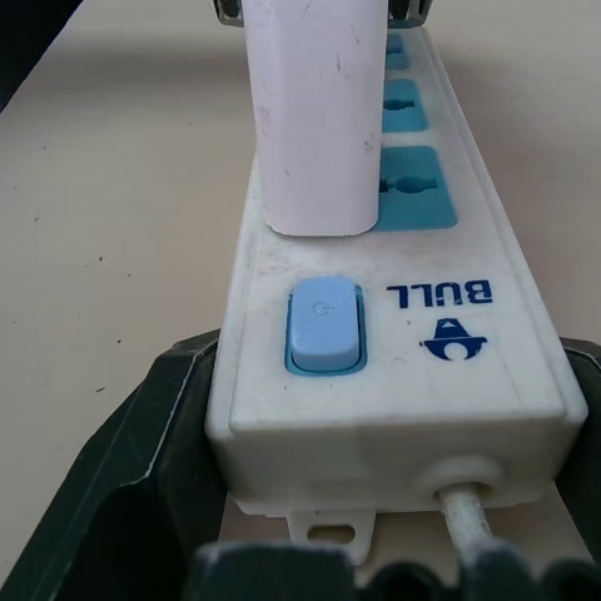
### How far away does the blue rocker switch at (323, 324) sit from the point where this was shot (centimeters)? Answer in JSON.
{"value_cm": 7.6}

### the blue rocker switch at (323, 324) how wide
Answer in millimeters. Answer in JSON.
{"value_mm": 12}

